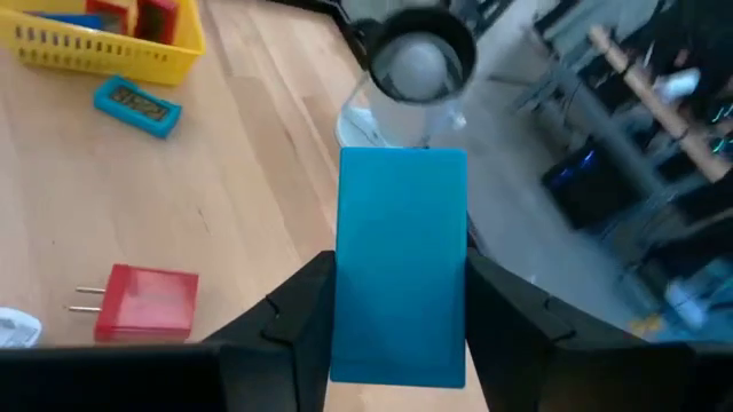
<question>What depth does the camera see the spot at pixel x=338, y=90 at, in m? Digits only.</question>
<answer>0.533</answer>
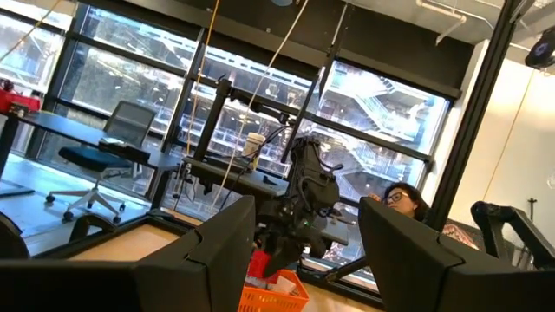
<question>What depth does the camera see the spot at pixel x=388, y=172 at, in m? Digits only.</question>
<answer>3.530</answer>
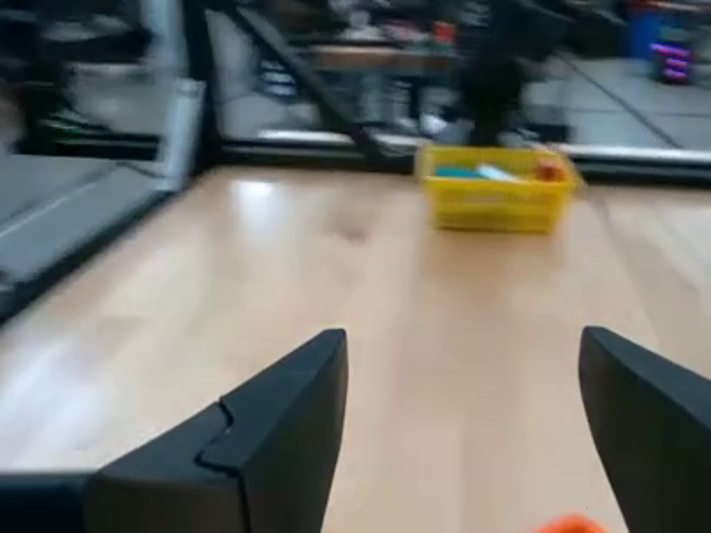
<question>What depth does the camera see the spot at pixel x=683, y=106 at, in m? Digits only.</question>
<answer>4.432</answer>
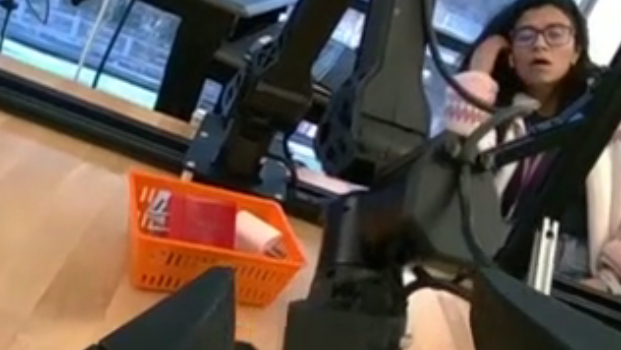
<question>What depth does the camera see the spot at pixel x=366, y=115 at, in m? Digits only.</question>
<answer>0.428</answer>
